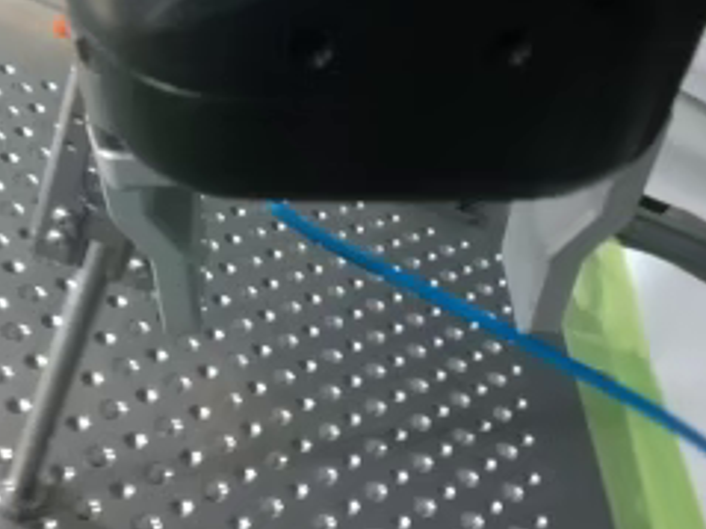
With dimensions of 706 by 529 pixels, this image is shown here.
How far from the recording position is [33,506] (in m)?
0.27

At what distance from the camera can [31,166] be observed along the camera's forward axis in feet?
1.22

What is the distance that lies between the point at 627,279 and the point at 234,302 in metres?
0.24

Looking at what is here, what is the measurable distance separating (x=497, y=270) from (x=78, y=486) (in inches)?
10.02

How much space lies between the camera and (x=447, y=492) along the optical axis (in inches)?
13.75

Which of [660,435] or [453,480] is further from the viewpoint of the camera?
[660,435]

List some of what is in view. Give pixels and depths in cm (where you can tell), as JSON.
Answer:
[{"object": "upright post", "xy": [60, 364], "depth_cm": 22.7}, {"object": "blue cable", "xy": [426, 285]}]

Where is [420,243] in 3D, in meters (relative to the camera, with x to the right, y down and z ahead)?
(0.034, -0.010, 0.454)

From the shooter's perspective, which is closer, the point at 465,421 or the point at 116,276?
the point at 116,276

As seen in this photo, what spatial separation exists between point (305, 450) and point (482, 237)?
0.19m

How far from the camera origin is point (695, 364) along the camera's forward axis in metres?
0.48

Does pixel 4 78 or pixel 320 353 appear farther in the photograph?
pixel 4 78

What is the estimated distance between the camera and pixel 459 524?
33.7 cm

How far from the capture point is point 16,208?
0.35m

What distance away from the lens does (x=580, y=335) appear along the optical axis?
45.7 cm

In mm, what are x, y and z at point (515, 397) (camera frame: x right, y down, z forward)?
(72, 59, 402)

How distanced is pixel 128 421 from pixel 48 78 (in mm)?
194

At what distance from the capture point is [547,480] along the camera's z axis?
0.37 meters
